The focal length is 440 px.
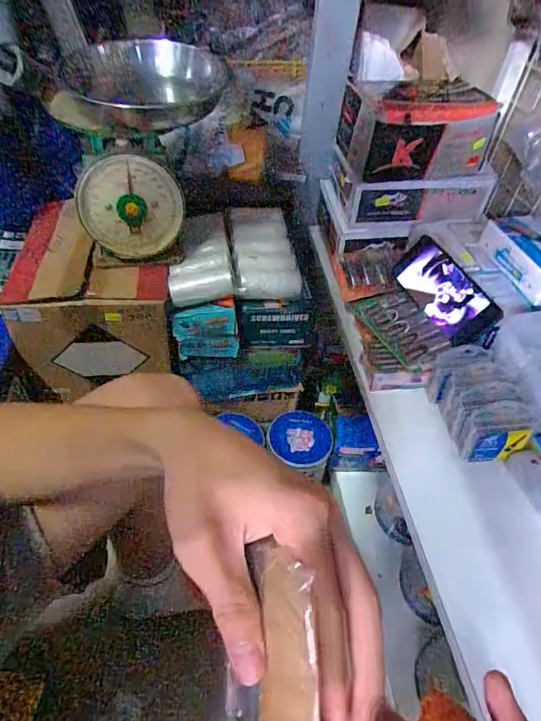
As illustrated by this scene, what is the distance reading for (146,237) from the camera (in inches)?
24.63

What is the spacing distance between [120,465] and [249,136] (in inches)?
25.88

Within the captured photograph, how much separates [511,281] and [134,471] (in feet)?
1.800

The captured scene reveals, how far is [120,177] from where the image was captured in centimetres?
57.8

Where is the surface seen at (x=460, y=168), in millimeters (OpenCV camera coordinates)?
(281, -284, 654)

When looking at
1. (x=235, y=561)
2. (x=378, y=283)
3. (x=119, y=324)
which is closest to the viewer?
(x=235, y=561)

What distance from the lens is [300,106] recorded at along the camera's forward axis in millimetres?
772

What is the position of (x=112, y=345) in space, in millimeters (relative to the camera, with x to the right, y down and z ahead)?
(-226, -21, 632)

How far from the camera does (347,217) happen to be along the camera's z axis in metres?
0.696

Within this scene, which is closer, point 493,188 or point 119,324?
point 119,324

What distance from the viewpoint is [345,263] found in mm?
693

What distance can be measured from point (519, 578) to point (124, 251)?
0.680m

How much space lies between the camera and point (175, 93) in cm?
62.5

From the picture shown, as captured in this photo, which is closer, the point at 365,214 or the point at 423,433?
the point at 423,433

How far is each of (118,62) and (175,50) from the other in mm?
78

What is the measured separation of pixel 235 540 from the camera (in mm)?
207

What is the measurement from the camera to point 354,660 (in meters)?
0.182

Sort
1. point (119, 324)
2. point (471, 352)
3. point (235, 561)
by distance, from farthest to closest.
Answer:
1. point (119, 324)
2. point (471, 352)
3. point (235, 561)

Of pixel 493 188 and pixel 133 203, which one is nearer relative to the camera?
pixel 133 203

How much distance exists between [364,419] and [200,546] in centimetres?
58.9

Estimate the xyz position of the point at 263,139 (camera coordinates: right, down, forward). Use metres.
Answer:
(-0.011, -0.385, 0.771)

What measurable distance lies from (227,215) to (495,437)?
1.777 feet

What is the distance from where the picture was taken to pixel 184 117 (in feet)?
1.784
